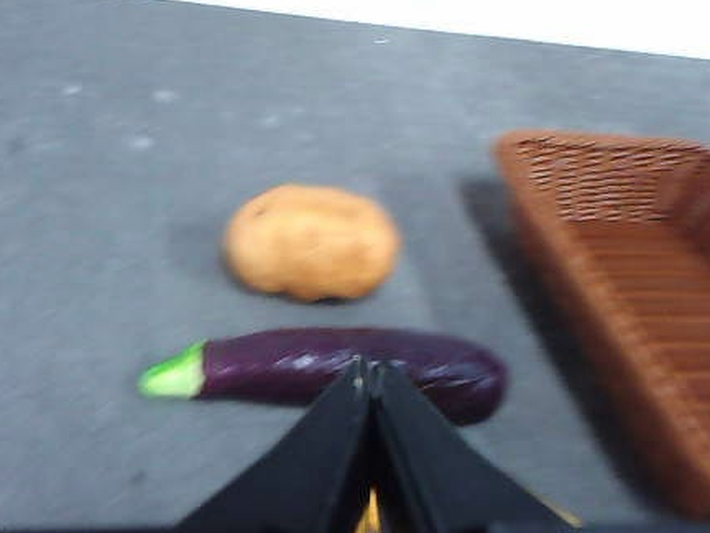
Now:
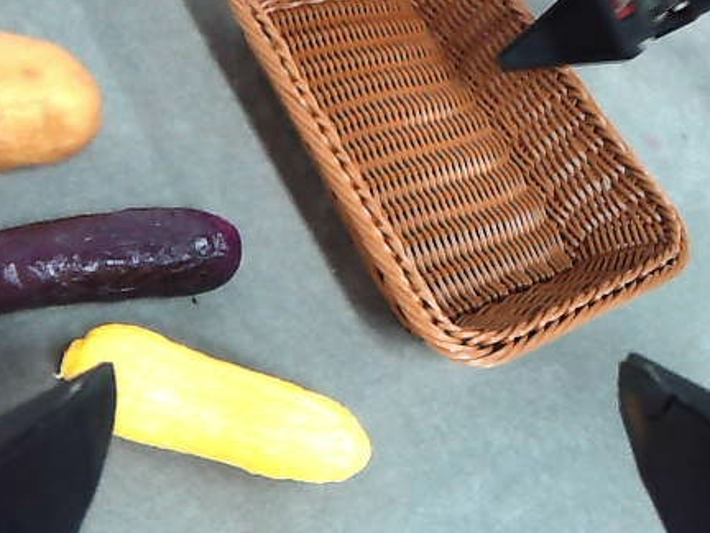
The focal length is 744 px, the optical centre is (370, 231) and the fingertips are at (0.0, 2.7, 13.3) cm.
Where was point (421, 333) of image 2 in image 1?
[707, 478]
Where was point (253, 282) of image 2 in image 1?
[513, 432]
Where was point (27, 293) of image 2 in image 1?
[317, 379]
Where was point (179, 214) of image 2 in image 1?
[452, 343]
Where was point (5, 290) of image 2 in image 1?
[300, 372]
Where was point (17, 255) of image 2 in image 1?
[314, 346]
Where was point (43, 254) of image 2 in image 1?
[336, 347]
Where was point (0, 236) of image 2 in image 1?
[303, 332]
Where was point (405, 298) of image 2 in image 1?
[690, 441]
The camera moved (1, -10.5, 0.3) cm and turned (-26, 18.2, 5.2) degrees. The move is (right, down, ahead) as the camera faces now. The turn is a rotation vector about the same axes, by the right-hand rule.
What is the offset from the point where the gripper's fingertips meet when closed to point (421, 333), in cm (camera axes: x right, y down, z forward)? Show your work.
In image 1: (707, 478)
Lens distortion: small
Corrected for the turn = (707, 478) rotated by (26, -18.2, -5.2) degrees = (445, 106)
Parallax in y = 106 − 333 = -227 px
Pixels from centre = 106 − 231 = -125 px
Depth = (focal length × move down − pixels from centre × move ahead) / parallax = (744 × (-10.5) − (-125) × 0.3) / (-227) = (-7812 − (-37.5)) / (-227) = -7774.5 / (-227) = 34.2 cm
Right of the camera = (x − centre x) × depth / focal length = (421 − 370) × 34.2 / 744 = 2.3 cm
Down from the camera = (y − centre y) × depth / focal length = (333 − 231) × 34.2 / 744 = 4.7 cm
Offset = (right, down, depth) − fingertips = (2.3, 4.7, 34.2) − (0.0, 2.7, 13.3) = (2.3, 2.0, 20.9) cm
Is that point where the fingertips would close? no
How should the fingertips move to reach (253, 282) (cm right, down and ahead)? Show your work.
In image 1: (513, 432)
Lens distortion: small
Corrected for the turn = (513, 432) rotated by (26, -18.2, -5.2) degrees = (272, 83)
Parallax in y = 83 − 282 = -199 px
Pixels from centre = 83 − 231 = -148 px
Depth = (focal length × move down − pixels from centre × move ahead) / parallax = (744 × (-10.5) − (-148) × 0.3) / (-199) = (-7812 − (-44.4)) / (-199) = -7767.6 / (-199) = 39.0 cm
Right of the camera = (x − centre x) × depth / focal length = (253 − 370) × 39.0 / 744 = -6.1 cm
Down from the camera = (y − centre y) × depth / focal length = (282 − 231) × 39.0 / 744 = 2.7 cm
Offset = (right, down, depth) − fingertips = (-6.1, 2.7, 39.0) − (0.0, 2.7, 13.3) = (-6.1, 0.0, 25.7) cm
Is that point where the fingertips would close? no
